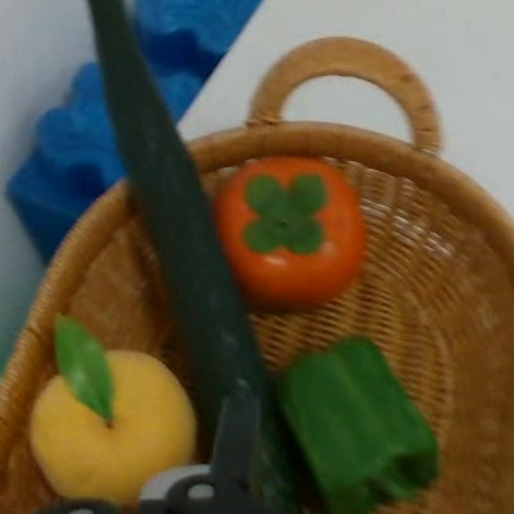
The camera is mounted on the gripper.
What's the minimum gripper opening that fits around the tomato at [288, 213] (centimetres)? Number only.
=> 7.6
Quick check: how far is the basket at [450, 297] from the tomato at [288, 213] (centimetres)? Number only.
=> 11.0
